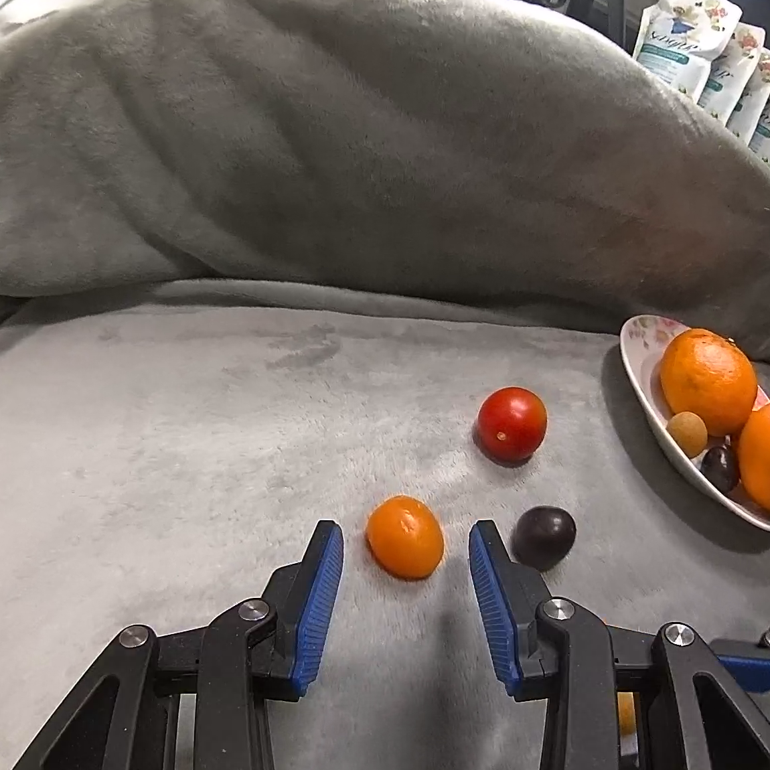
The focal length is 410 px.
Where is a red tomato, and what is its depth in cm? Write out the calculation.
Location: (510, 424)
Opposite edges: (498, 464), (523, 388)
Apparent size = √((523 - 498)² + (464 - 388)²) = 80 px
Real size ≈ 3.4 cm
Distance from the camera = focal length · real size / apparent size = 410 · 3.4 / 80 = 17.4 cm
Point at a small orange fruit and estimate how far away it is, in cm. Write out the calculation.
Location: (405, 535)
Opposite edges: (381, 503), (430, 576)
Apparent size = √((430 - 381)² + (576 - 503)²) = 88 px
Real size ≈ 3.0 cm
Distance from the camera = focal length · real size / apparent size = 410 · 3.0 / 88 = 14.0 cm
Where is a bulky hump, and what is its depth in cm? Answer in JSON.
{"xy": [348, 148], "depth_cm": 15.9}
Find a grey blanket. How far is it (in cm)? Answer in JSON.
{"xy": [147, 416], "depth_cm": 15.3}
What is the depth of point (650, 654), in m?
0.06
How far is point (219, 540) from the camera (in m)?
0.13
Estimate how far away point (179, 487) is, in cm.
13.8
